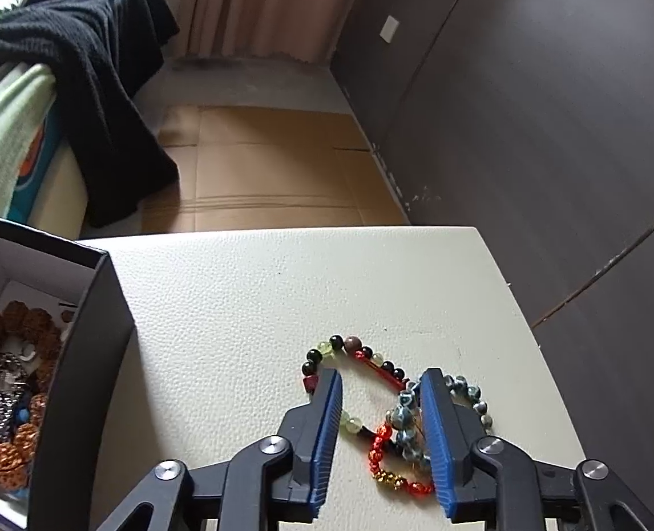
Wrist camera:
- farther from lens, point [358, 255] or point [93, 166]: point [93, 166]
- the open black box depth value: 11.3 centimetres
- Distance (point [279, 207], point [599, 76]): 75.0 centimetres
